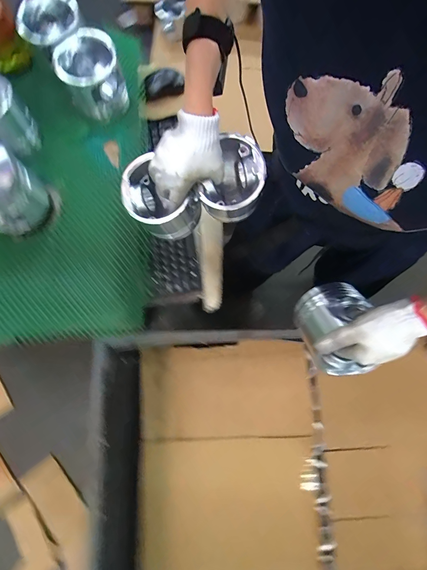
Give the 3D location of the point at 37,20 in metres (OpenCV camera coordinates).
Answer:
(-0.342, -0.513, 0.537)

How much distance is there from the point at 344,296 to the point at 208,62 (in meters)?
0.362

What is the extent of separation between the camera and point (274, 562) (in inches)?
29.21

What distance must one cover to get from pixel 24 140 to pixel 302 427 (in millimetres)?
966

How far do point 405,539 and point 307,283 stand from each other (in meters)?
0.917

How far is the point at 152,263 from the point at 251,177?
0.976 ft

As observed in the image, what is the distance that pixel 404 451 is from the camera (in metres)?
0.792

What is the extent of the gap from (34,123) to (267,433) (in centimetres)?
94.3

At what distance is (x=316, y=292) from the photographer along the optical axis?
0.436 metres

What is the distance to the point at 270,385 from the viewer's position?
0.855m

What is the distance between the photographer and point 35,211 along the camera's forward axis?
491 mm

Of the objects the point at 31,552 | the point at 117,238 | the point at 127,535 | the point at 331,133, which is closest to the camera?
the point at 331,133

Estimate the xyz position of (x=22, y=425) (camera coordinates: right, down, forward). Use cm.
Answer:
(-85.6, 63.0, 124.3)

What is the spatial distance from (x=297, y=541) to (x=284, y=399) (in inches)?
14.27

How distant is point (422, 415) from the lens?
80.7cm

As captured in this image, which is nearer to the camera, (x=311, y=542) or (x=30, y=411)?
(x=311, y=542)

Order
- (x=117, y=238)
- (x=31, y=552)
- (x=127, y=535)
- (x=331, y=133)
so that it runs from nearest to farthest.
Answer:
(x=331, y=133), (x=117, y=238), (x=127, y=535), (x=31, y=552)

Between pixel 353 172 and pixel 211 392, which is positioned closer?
pixel 353 172

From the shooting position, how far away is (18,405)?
1.257m

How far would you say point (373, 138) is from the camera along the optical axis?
21.2 centimetres

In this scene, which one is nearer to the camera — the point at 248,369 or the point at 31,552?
the point at 248,369

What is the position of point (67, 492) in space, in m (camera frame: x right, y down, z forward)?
(-0.646, 0.914, 1.222)

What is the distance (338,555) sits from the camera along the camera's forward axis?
74.6 centimetres
